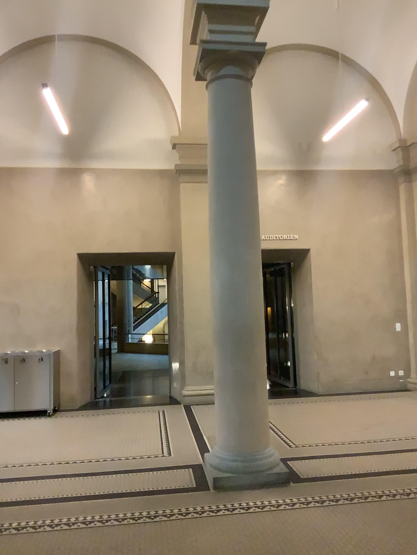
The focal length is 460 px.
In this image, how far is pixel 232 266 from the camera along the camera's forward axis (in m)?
4.45

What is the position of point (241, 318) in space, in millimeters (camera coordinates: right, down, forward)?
(318, 449, 4375)

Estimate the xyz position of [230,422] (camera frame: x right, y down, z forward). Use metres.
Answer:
(0.21, 1.43, 4.36)

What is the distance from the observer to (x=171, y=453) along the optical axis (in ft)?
16.4

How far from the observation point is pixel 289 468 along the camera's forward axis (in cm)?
448

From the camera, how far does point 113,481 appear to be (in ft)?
13.9

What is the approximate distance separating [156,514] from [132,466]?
1057 millimetres

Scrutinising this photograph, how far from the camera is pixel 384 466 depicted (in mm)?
4453

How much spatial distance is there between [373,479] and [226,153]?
334 cm

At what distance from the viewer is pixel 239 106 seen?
464 centimetres

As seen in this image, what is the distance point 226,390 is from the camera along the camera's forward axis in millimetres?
4418

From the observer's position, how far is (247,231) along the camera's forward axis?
447cm

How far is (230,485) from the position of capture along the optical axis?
4.09m

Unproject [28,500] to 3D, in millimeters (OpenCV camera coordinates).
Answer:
(-1481, 1897, 3807)
